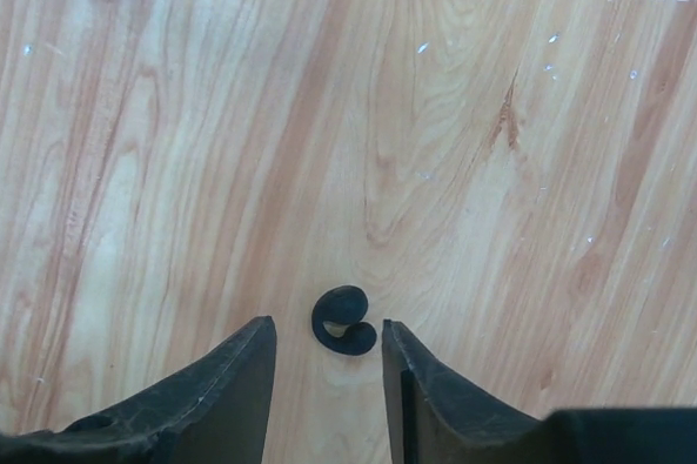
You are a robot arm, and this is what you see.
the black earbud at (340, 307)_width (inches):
0.8
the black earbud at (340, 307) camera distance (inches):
7.6
